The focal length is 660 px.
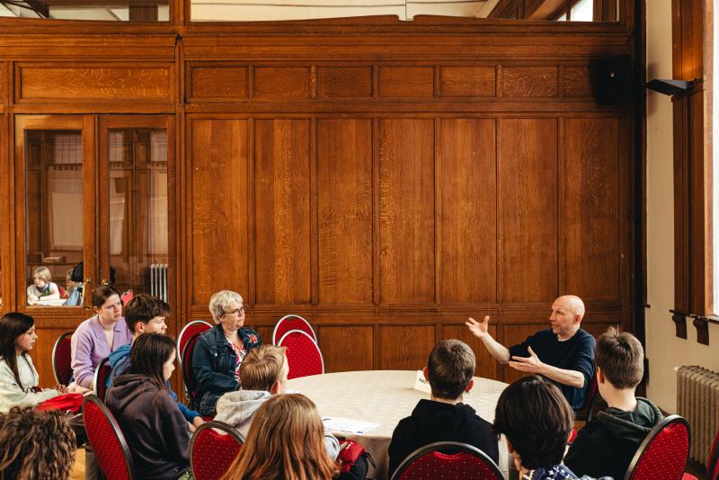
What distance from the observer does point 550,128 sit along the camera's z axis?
5.80 metres

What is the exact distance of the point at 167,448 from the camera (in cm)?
278

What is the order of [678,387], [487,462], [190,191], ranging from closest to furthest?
[487,462]
[678,387]
[190,191]

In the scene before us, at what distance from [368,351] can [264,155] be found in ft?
6.33

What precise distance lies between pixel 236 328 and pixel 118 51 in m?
2.98

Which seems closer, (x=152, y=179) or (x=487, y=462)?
(x=487, y=462)

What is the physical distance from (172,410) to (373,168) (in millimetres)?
3416

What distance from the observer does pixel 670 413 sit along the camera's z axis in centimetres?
533

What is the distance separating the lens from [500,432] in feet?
6.23

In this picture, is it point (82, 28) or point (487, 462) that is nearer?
point (487, 462)

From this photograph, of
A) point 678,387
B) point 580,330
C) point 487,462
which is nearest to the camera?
point 487,462

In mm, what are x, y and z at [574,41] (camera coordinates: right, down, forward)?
(1878, -1729, 5785)

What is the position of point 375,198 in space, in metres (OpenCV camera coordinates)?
(0.14, -0.36, 5.75)

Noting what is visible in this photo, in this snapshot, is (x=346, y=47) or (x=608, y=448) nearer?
(x=608, y=448)

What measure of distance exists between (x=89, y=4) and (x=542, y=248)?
14.6 ft

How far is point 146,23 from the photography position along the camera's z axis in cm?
568

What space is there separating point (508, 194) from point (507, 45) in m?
1.30

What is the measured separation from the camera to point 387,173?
5.77 meters

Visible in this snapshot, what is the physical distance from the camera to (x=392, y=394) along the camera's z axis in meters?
3.70

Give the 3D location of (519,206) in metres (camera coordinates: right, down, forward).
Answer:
(1.40, -0.29, 5.80)

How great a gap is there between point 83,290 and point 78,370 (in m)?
1.89

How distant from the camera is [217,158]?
5.74m

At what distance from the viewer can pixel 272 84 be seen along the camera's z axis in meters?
5.73
